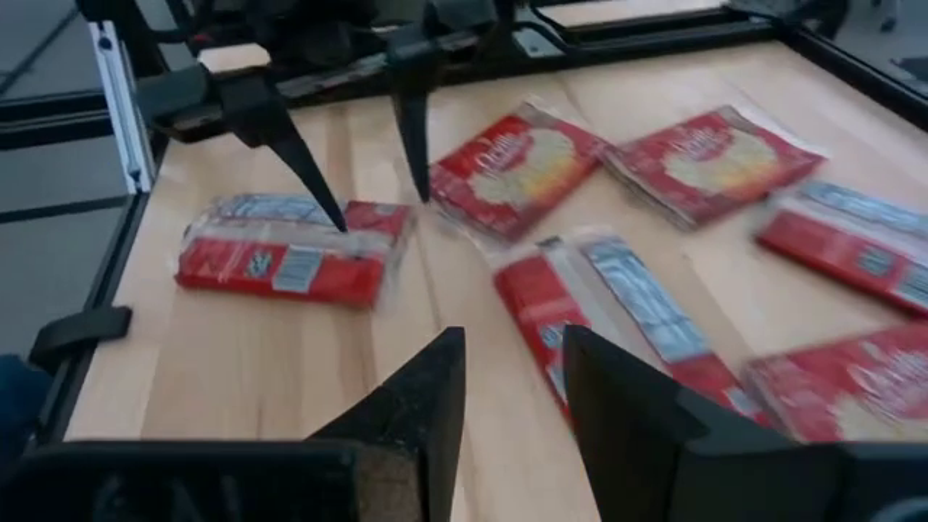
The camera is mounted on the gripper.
Query: Is the red popcorn bag at (266,245) positioned to the left or right of the gripper in this frame?
Result: left
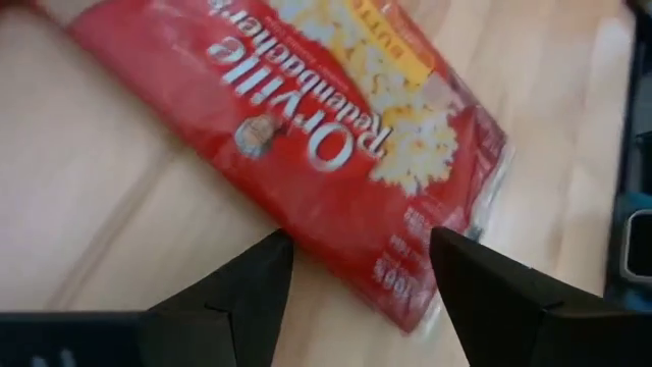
Query: Is the red popcorn bag at (311,95) positioned to the left or right of the gripper in this frame?
Result: left
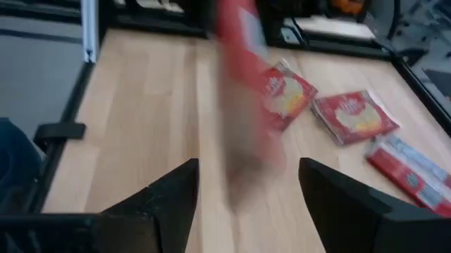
Query: Is the red popcorn bag at (353,114) positioned to the left or right of the gripper in this frame?
Result: right
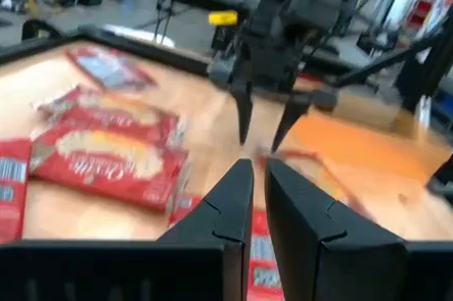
Query: Is the red popcorn bag at (94,159) positioned to the left or right of the gripper in this frame?
Result: left
